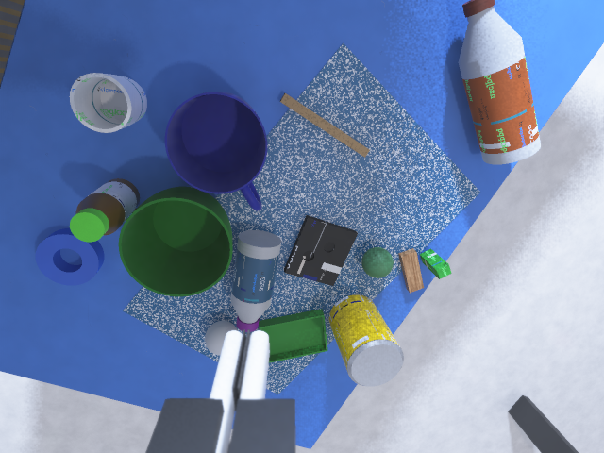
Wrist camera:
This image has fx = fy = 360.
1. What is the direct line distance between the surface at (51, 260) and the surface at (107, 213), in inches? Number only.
5.6
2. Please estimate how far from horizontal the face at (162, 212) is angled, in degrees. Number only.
0
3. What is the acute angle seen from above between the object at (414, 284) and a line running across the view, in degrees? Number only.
72
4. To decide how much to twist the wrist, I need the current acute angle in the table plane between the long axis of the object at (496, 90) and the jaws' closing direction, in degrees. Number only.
65
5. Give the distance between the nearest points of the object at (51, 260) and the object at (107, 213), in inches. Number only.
1.7
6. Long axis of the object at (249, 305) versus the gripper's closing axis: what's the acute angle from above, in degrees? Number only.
80
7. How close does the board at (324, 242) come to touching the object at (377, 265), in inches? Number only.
0.8
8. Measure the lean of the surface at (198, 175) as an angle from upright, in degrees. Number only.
1
